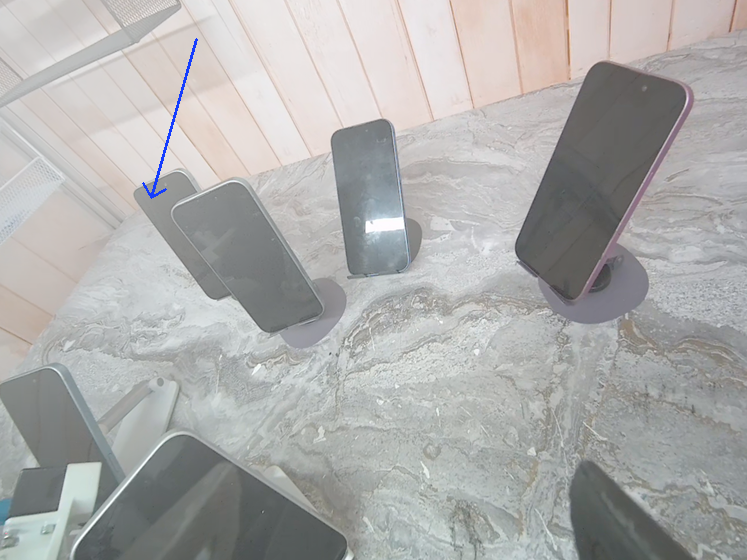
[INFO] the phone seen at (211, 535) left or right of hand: left
